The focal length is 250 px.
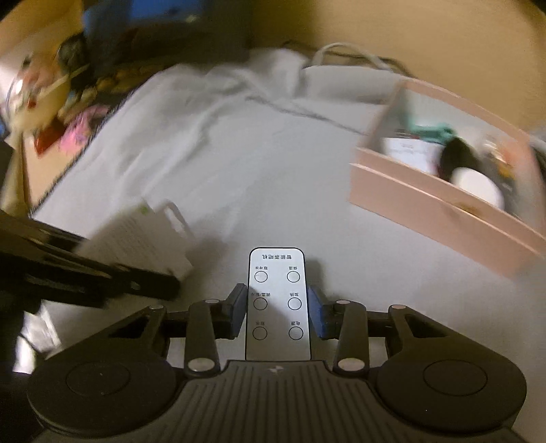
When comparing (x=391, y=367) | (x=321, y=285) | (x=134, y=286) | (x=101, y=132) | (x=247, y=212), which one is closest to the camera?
(x=391, y=367)

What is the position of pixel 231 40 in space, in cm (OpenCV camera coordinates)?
(-7.0, -27.5, 28.7)

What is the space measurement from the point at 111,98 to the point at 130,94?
0.17m

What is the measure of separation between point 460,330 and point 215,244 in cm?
21.3

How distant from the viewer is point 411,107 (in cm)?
27.5

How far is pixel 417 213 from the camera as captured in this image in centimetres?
18.8

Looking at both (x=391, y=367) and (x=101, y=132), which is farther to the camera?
(x=101, y=132)

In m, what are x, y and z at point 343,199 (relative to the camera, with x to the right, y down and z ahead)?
(0.060, -0.028, 0.230)

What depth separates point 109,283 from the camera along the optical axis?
134 millimetres

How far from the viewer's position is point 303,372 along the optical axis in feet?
0.18

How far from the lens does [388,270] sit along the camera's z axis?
184mm

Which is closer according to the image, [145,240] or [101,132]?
[145,240]

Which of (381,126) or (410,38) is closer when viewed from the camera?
(381,126)

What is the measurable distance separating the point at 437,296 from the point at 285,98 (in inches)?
12.17

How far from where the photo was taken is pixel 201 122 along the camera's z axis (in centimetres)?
33.5

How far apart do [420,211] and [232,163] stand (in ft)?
0.65

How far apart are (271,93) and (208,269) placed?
10.71 inches

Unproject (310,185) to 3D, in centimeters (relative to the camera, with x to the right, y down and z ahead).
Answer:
(2.9, -4.3, 24.2)

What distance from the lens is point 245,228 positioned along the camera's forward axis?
220 millimetres

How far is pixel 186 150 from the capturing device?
0.974 ft

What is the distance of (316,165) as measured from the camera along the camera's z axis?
0.26m

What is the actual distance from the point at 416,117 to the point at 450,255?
0.656 feet

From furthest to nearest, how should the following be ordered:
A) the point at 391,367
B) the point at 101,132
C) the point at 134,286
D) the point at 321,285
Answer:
the point at 101,132
the point at 321,285
the point at 134,286
the point at 391,367
